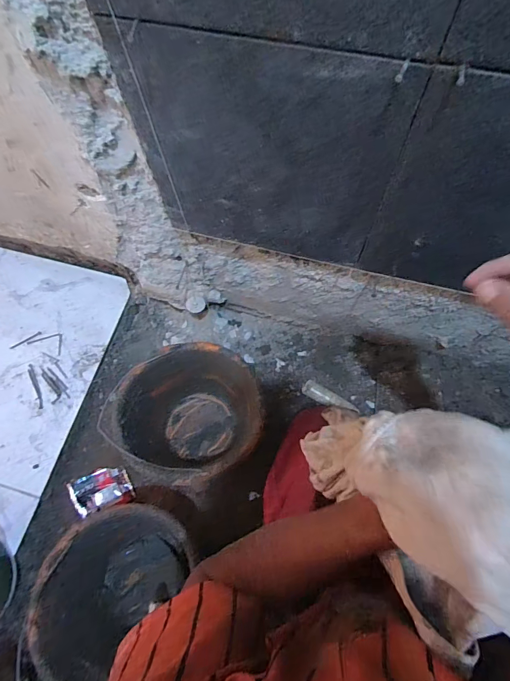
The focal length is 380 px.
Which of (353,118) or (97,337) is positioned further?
(97,337)

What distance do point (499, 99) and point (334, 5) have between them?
0.498 feet

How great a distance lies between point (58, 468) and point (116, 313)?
351mm

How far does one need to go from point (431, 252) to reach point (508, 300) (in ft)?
0.763

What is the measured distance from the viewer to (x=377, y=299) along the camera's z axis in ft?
2.214

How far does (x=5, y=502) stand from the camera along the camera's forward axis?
74.9 centimetres

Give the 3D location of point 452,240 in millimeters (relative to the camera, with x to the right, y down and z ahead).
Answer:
(245, -124, 467)

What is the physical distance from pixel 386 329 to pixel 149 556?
66.5 cm

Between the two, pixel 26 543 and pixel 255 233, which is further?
pixel 26 543

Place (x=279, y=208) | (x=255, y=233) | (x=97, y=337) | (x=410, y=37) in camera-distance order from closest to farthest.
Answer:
1. (x=410, y=37)
2. (x=279, y=208)
3. (x=255, y=233)
4. (x=97, y=337)

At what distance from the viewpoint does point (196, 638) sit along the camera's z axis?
0.946 ft

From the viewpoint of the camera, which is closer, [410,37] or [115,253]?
[410,37]

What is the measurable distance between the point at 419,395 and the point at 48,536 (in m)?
0.803

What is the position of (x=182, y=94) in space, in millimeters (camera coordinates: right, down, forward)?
(-75, -254, 389)

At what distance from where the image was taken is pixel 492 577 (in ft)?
0.621

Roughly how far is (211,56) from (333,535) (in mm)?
440

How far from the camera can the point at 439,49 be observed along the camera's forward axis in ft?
0.937

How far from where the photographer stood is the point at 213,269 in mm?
732

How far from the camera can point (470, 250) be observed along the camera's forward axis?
472 millimetres

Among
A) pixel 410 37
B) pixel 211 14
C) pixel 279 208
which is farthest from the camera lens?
pixel 279 208

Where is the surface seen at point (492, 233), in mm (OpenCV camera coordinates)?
(278, -126, 442)

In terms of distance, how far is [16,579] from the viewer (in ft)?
2.256

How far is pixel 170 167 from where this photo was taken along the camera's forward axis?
0.488m
